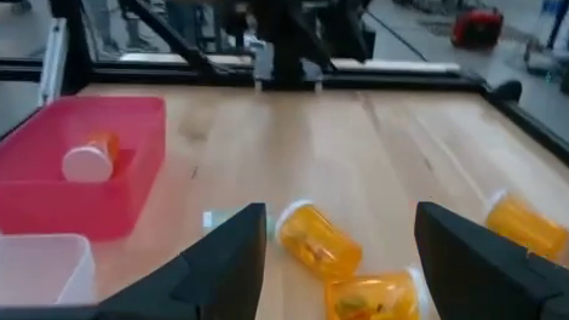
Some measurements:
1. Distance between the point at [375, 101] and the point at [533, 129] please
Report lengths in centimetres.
25.6 centimetres
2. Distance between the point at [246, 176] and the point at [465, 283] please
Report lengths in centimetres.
39.2 centimetres
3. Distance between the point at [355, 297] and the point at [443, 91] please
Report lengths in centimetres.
58.2 centimetres
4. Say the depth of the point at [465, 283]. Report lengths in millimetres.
Around 79 millimetres.
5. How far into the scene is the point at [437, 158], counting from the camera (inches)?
Around 20.1 inches.
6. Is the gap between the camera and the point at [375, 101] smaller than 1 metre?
yep
